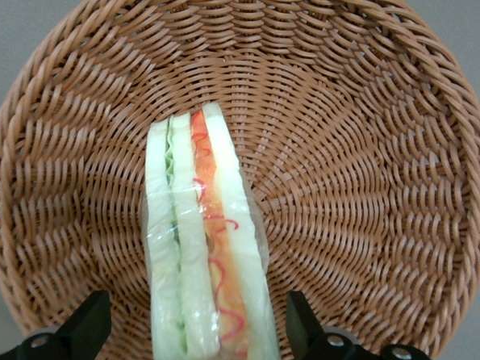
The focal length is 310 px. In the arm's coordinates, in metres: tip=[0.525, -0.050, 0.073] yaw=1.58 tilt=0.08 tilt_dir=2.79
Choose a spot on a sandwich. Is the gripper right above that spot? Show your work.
Sandwich: at (206, 267)
Where the gripper would land: (200, 298)
Offset right in the image ≈ 0.003 m
Offset up in the image ≈ 0.026 m
Image right, in the arm's axes = (cos(yaw), sin(yaw)) = (cos(1.58), sin(1.58)) = (-0.009, 1.000)
Image up, in the arm's axes = (-sin(yaw), cos(yaw)) = (-1.000, -0.009)
Move = offset right * image right + offset up * image up = 0.003 * (-0.009, 1.000) + 0.026 * (-1.000, -0.009) = (-0.026, 0.003) m
New position = tip + move = (0.525, -0.050) + (-0.026, 0.003) = (0.499, -0.047) m
Distance to move = sqrt((-0.026)^2 + 0.003^2) = 0.026 m
Lined up (within 0.02 m)? 0.026 >= 0.02, so no
